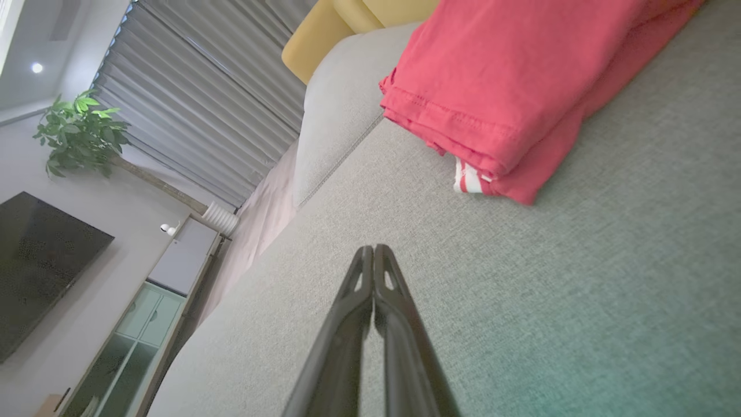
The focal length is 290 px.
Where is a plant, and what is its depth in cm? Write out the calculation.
Position in the image: (80, 133)
Edges: (80, 94), (81, 169)
Apparent size = √((81 - 80)² + (169 - 94)²) = 75 px
Real size ≈ 71.0 cm
Depth = focal length · real size / apparent size = 290 · 71.0 / 75 = 274.5 cm
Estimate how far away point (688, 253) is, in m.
0.099
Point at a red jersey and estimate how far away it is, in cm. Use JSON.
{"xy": [520, 87], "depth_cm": 14.4}
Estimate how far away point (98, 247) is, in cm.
223.8
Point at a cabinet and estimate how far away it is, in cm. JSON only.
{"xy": [145, 313], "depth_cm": 196.9}
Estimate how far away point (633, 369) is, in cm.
9.6
